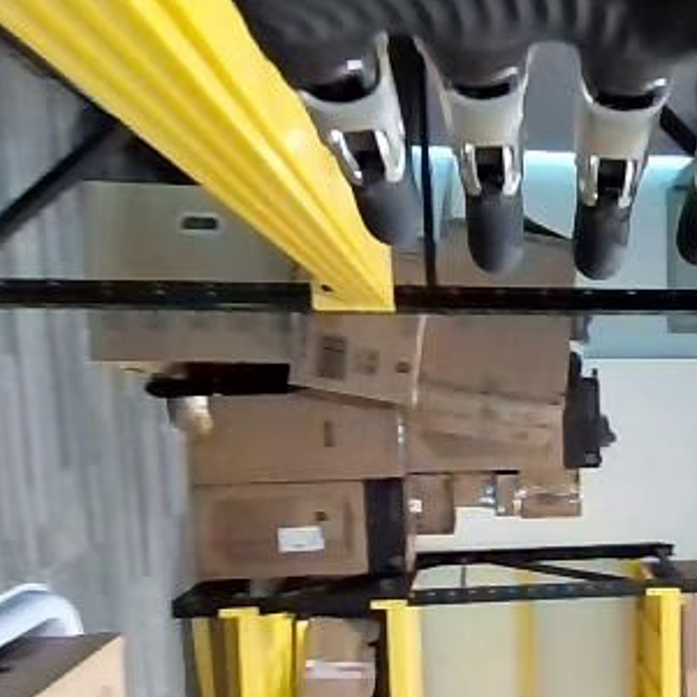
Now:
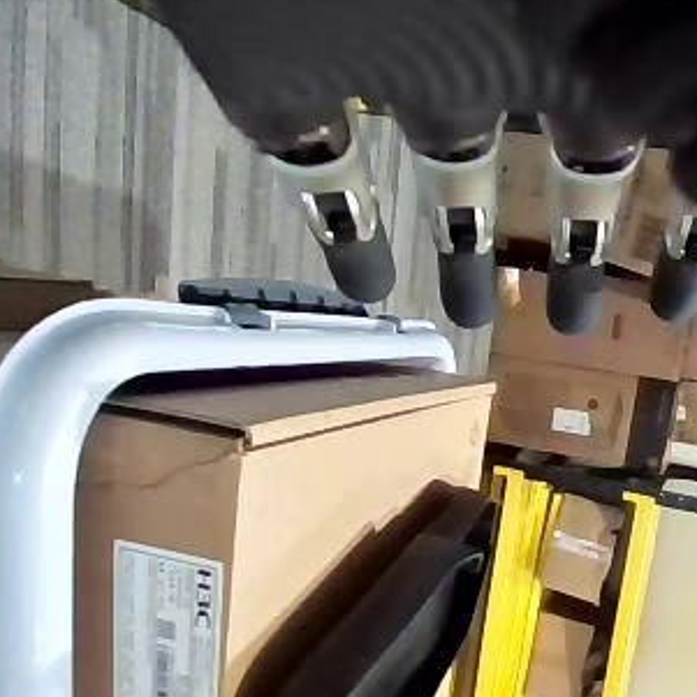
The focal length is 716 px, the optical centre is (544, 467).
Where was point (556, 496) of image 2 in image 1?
[300, 624]
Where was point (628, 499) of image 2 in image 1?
[378, 607]
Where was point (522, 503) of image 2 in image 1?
[262, 642]
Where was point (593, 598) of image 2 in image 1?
out of view
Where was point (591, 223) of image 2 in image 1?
moved
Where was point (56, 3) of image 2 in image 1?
out of view
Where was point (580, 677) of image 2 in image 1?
out of view
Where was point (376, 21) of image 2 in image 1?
on the gripper
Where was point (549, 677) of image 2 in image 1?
out of view
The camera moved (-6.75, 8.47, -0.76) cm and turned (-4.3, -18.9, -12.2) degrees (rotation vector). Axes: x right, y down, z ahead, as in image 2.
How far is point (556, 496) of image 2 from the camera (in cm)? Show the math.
Match in image 1: (300, 624)
Lens distortion: small
Corrected for the turn = (300, 624) rotated by (4.3, 18.9, 12.2) degrees = (525, 534)
Disparity in y = 534 - 496 = 38 px
Pixels from centre = 534 - 467 = 67 px
Depth = (focal length · move down - pixels from centre · move ahead) / disparity = (716 · 8.47 - 67 · (-0.76)) / 38 = (6064.52 - (-50.92)) / 38 = 6115.44 / 38 = 160.9 cm
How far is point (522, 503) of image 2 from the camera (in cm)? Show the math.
Match in image 1: (262, 642)
Lens distortion: small
Corrected for the turn = (262, 642) rotated by (4.3, 18.9, 12.2) degrees = (490, 541)
Disparity in y = 541 - 503 = 38 px
Pixels from centre = 541 - 467 = 74 px
Depth = (focal length · move down - pixels from centre · move ahead) / disparity = (716 · 8.47 - 74 · (-0.76)) / 38 = (6064.52 - (-56.24)) / 38 = 6120.76 / 38 = 161.1 cm
